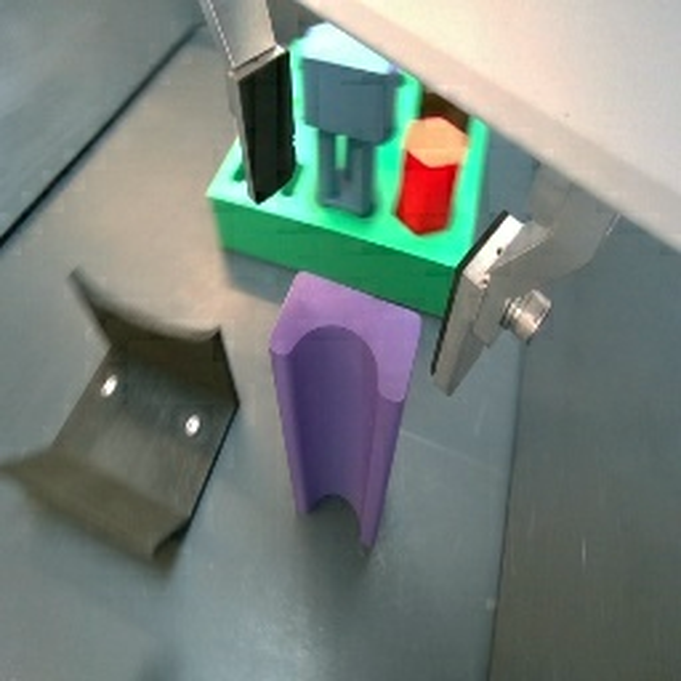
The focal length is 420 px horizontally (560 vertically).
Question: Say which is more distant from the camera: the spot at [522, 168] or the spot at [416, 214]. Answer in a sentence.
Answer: Out of the spot at [522, 168] and the spot at [416, 214], the one further from the camera is the spot at [522, 168].

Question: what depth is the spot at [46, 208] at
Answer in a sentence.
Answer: The picture puts the spot at [46, 208] at a depth of 43.5 centimeters.

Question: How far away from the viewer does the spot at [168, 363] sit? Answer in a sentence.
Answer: In this image, the depth of the spot at [168, 363] is roughly 31.8 centimeters.

